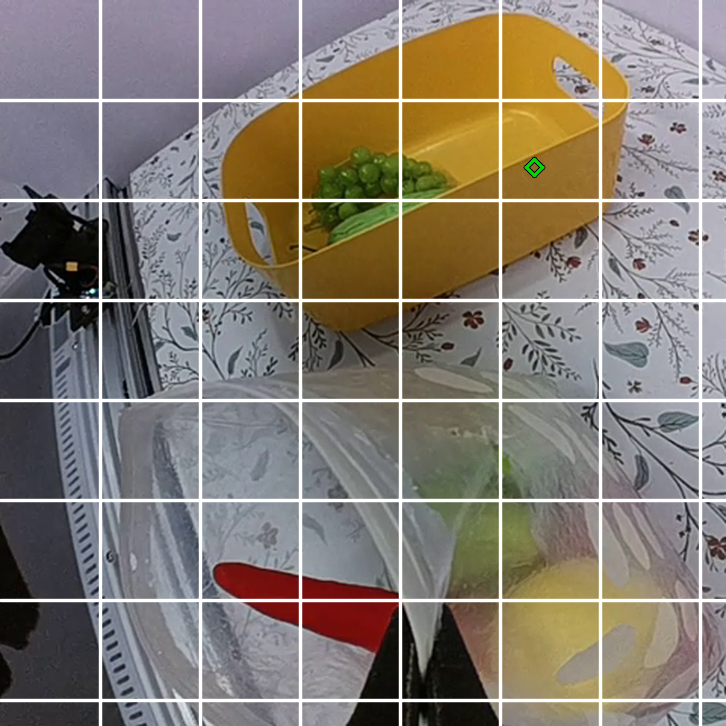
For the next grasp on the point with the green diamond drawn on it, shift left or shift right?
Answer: right
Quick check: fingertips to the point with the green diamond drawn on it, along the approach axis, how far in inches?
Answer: 10.6
